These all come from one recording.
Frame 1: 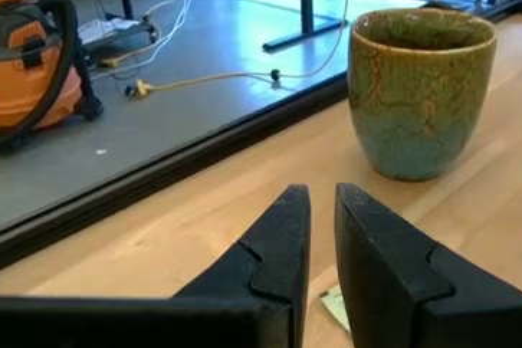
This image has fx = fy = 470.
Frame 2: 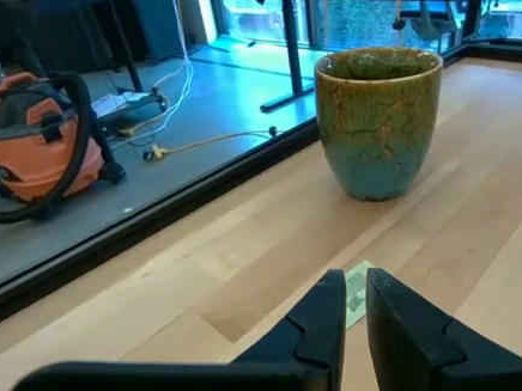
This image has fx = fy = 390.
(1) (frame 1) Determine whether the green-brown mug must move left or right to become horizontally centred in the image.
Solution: left
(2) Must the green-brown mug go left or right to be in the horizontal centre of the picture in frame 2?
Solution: left
